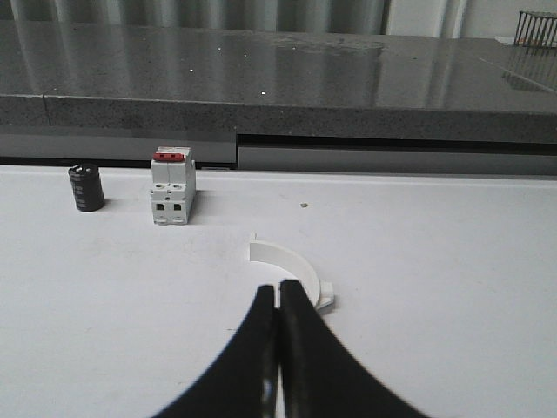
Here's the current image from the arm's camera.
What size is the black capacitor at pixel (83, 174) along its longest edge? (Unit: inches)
Maybe 2.1 in.
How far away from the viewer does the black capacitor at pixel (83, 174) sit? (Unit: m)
0.454 m from the camera.
